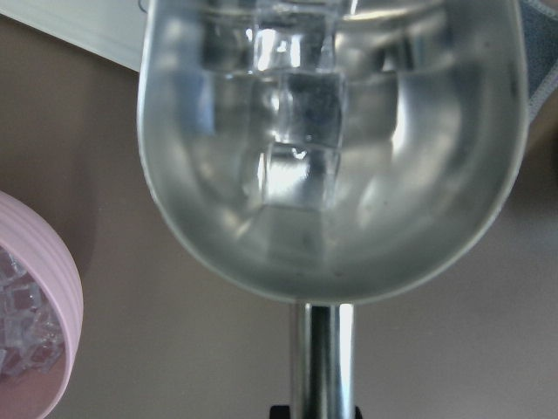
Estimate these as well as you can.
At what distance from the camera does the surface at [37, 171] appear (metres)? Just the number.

0.31

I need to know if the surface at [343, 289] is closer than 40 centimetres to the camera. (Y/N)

Y

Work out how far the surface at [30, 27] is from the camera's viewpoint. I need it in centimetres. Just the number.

27

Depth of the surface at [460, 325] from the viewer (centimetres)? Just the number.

38

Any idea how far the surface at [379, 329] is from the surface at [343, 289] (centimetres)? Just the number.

19

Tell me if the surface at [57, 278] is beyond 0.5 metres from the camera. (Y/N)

N

